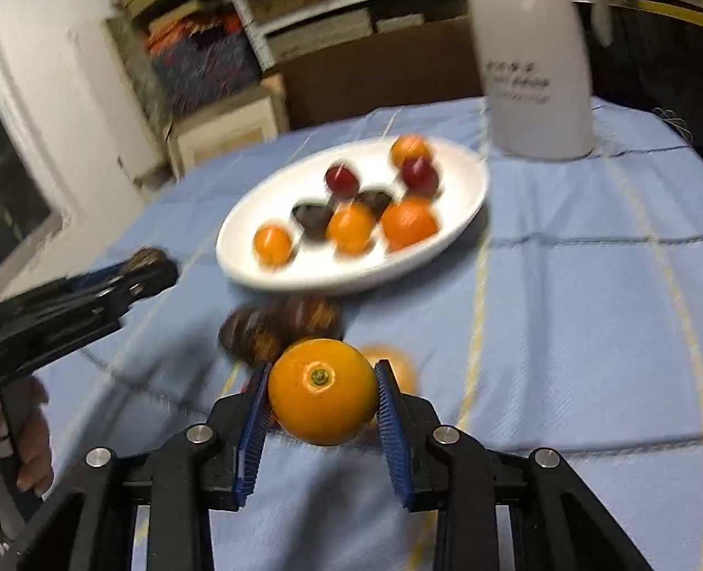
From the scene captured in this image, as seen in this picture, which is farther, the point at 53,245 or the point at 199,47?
the point at 199,47

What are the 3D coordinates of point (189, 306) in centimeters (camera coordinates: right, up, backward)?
(-15.8, -2.1, -31.2)

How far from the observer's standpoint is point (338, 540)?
132 millimetres

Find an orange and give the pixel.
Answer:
(398,366)

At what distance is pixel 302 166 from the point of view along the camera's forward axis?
0.41 m

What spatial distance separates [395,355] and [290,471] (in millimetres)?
86

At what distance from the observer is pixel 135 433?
0.21 meters

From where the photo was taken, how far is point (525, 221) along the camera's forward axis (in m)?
0.26

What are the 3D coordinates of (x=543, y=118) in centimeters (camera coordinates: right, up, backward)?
(20.9, 17.6, -29.8)

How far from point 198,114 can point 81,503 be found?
1.54 metres

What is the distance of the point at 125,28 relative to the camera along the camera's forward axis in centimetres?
101.3

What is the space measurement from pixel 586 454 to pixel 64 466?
37.7 centimetres

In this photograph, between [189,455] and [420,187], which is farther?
[420,187]

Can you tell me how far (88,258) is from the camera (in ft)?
3.67

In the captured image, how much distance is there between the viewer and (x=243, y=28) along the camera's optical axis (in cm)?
106.3

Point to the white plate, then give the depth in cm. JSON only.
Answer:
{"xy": [457, 187], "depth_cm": 30.7}

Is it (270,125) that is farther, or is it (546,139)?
(270,125)

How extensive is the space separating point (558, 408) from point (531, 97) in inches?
12.06

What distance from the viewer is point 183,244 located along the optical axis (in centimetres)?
42.5
